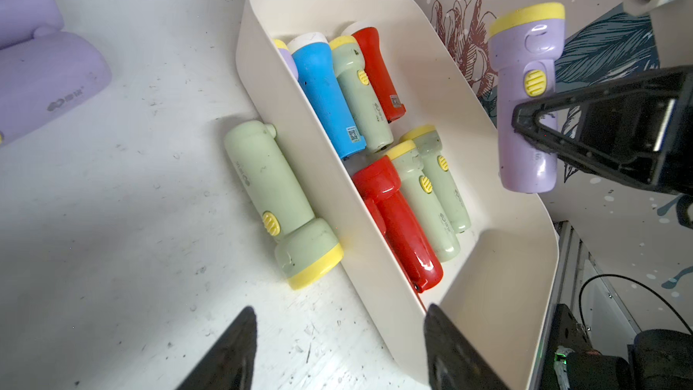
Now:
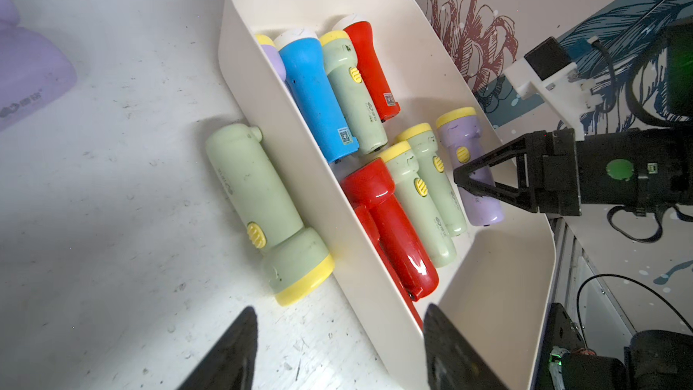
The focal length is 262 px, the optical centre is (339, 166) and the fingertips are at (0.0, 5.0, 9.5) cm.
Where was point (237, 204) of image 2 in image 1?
[253, 195]
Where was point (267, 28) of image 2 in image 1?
[282, 33]
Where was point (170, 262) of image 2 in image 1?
[192, 247]
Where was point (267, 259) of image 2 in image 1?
[281, 246]
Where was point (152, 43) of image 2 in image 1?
[176, 47]
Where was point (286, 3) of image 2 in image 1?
[299, 10]
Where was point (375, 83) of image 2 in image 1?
[382, 85]
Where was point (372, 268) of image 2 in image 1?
[380, 257]
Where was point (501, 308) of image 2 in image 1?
[504, 303]
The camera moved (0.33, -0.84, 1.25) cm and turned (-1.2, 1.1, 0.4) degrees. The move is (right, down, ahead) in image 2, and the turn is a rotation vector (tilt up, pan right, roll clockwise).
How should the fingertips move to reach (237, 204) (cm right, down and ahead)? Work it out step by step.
Match in image 1: (253, 195)
Lens distortion: small
Corrected for the turn = (253, 195) rotated by (1.2, -1.1, -0.4) degrees = (248, 190)
Disparity in y = 190 − 204 = -14 px
Pixels from centre = 190 − 166 = 24 px
Depth = (focal length × move down − pixels from centre × move ahead) ÷ disparity = (262 × (-0.84) − 24 × 1.25) ÷ (-14) = (-220.08 − 30) ÷ (-14) = -250.08 ÷ (-14) = 17.9 cm
Right of the camera ≈ -6.9 cm
Down from the camera ≈ 2.4 cm
From the fingertips = (right, down, depth) − fingertips = (-6.9, 2.4, 17.9) − (0.0, 5.0, 9.5) = (-6.9, -2.6, 8.4) cm
If I closed now, would that point be between the fingertips? no
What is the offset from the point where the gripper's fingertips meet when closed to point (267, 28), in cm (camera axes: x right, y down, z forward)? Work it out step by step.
Match in image 1: (282, 33)
Lens distortion: small
Corrected for the turn = (282, 33) rotated by (1.2, -1.1, -0.4) degrees = (275, 26)
Disparity in x = 275 − 267 = 8 px, too small to triangulate
Depth by eye ≈ 26.5 cm
Right of the camera ≈ -7.2 cm
Down from the camera ≈ -13.1 cm
From the fingertips = (right, down, depth) − fingertips = (-7.2, -13.1, 26.5) − (0.0, 5.0, 9.5) = (-7.2, -18.1, 17.0) cm
If I closed now, would that point be between the fingertips? no
